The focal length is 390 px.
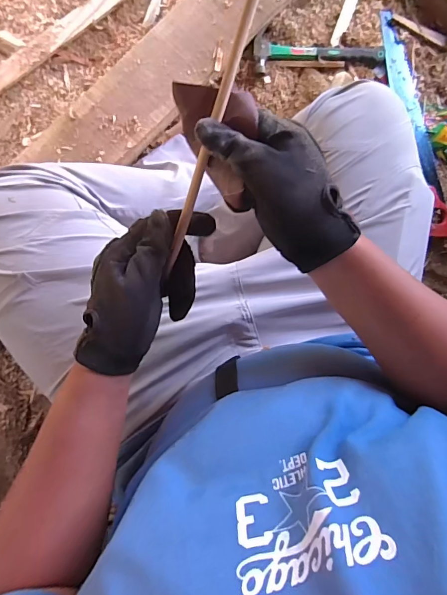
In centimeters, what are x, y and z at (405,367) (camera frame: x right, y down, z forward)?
(17.5, 6.4, 36.3)

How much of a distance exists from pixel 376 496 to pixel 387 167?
15.34 inches

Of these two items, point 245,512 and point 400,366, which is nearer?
point 245,512

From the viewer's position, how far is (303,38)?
0.689 meters

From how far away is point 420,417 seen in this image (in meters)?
0.332

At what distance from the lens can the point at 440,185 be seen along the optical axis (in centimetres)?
74.0

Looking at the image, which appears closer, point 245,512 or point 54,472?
point 245,512

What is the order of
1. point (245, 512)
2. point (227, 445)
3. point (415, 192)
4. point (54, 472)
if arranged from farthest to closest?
point (415, 192)
point (54, 472)
point (227, 445)
point (245, 512)

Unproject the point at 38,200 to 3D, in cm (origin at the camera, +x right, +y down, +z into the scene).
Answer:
(-23.3, -12.8, 51.1)

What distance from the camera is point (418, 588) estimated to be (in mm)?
202

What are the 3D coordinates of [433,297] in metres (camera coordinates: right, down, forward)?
(0.195, -0.002, 0.343)

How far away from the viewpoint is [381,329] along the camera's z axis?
1.168 feet

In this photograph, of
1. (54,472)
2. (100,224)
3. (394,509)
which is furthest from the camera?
(100,224)

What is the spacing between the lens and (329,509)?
0.826ft

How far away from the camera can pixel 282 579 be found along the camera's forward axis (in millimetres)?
237

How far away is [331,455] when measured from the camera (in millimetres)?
298

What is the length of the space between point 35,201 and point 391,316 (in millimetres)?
447

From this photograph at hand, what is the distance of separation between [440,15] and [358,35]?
17.1cm

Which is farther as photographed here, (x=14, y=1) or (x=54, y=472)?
(x=14, y=1)

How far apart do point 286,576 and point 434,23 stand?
3.054ft

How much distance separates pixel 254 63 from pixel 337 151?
1.126 ft

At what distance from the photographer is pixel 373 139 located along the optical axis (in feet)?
1.559

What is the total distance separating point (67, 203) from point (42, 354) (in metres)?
0.192
